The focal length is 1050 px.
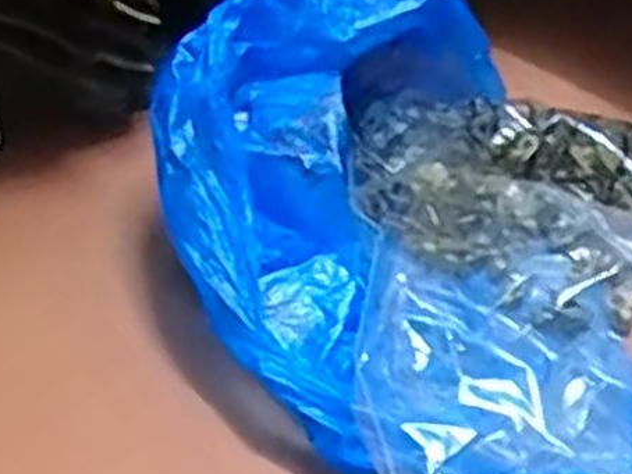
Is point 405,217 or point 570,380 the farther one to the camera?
point 405,217

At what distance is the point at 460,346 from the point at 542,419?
0.04 metres

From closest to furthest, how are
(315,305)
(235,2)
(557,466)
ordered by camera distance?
(557,466)
(315,305)
(235,2)

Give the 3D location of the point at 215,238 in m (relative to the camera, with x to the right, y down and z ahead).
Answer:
(-0.034, 0.000, 0.355)

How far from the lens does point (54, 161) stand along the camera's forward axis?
43.8cm

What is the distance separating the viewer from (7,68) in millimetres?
427

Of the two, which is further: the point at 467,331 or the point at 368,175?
the point at 368,175

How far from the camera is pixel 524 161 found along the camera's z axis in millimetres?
428

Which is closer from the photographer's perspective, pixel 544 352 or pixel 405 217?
pixel 544 352

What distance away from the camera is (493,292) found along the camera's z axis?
0.40m

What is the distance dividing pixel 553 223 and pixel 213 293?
5.82 inches

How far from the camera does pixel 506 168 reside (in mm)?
430

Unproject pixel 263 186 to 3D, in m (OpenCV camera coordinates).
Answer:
(-0.019, -0.018, 0.379)

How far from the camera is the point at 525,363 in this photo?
1.218 feet

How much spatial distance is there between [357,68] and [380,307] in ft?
0.46

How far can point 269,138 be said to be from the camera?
386mm

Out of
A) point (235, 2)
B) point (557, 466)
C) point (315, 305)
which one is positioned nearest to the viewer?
point (557, 466)

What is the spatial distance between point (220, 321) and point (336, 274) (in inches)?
1.93

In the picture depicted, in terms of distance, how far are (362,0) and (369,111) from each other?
50mm

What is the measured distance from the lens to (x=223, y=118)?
0.38m

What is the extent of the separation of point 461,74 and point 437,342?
0.16 metres

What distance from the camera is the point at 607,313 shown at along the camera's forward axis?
391mm

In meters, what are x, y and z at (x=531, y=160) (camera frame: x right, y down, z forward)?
(0.087, -0.031, 0.426)
